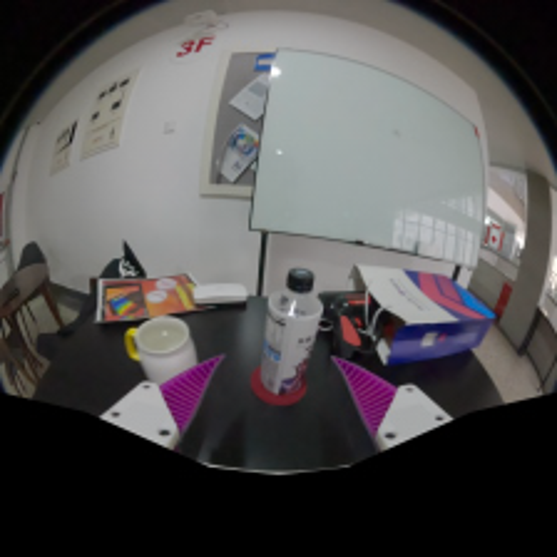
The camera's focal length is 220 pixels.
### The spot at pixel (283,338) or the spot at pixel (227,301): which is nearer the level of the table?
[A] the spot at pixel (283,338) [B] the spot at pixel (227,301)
[B]

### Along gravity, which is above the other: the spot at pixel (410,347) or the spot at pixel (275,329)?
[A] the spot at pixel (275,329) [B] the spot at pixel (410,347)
[A]

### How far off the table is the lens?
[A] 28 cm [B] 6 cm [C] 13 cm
[A]

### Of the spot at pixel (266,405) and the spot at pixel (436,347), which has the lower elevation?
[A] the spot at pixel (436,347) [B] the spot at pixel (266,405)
[B]

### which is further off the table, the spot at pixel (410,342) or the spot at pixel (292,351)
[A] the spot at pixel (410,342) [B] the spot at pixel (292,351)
[B]

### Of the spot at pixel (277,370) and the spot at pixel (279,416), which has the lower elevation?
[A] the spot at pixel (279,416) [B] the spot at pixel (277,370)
[A]

